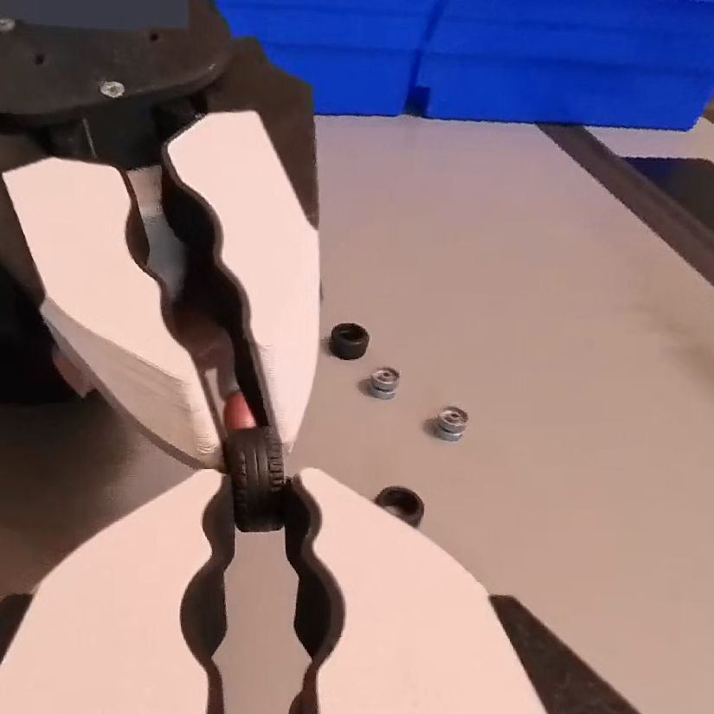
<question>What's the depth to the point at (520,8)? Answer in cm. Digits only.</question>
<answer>65.1</answer>
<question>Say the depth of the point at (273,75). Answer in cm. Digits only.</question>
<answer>20.3</answer>
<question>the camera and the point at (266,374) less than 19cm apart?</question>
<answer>Yep.</answer>
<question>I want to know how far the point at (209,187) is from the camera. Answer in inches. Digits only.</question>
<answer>6.9</answer>
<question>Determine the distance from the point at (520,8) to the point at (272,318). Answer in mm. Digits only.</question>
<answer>574</answer>
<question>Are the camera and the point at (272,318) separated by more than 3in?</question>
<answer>Yep.</answer>
